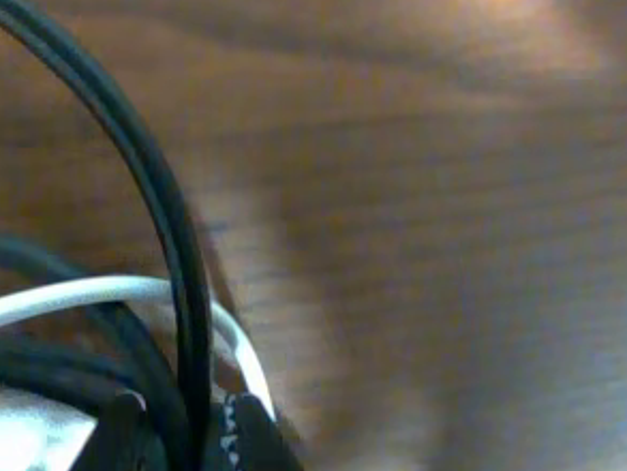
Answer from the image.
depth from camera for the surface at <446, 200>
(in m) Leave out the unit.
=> 0.141
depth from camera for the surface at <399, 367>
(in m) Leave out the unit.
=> 0.143
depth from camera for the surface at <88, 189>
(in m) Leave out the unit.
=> 0.114
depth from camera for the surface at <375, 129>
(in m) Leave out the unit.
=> 0.133
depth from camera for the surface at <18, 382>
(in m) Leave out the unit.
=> 0.111
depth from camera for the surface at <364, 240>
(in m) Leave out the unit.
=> 0.136
